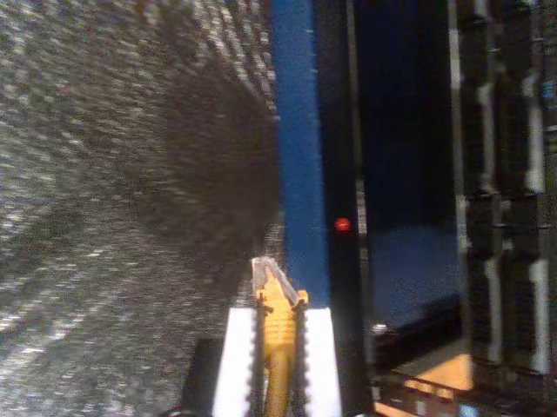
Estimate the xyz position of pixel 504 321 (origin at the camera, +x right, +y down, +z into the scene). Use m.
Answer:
(0.140, 0.073, 0.340)

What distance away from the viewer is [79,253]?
0.282 metres

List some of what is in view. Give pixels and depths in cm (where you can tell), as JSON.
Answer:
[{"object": "yellow-orange cable", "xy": [278, 348]}, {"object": "red light", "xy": [342, 226], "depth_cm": 44.4}]

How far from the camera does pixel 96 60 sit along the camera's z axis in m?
0.289

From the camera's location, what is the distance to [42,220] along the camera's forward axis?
27.1cm

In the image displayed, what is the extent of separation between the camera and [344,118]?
1.434 feet

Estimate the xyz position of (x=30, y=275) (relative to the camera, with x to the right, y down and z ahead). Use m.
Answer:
(-0.127, 0.035, 0.267)

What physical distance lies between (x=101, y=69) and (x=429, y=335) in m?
0.409

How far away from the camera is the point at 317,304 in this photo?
0.458 m

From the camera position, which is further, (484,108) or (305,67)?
(305,67)

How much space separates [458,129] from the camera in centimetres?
35.1

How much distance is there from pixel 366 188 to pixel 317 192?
4.3 centimetres

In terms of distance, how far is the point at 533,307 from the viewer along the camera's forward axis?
0.325 meters

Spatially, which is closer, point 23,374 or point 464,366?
point 23,374

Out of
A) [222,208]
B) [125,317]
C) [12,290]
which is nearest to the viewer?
[12,290]

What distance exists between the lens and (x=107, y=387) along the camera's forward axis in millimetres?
292

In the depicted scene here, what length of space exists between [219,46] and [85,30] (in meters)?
0.085

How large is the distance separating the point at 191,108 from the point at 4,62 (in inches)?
4.12
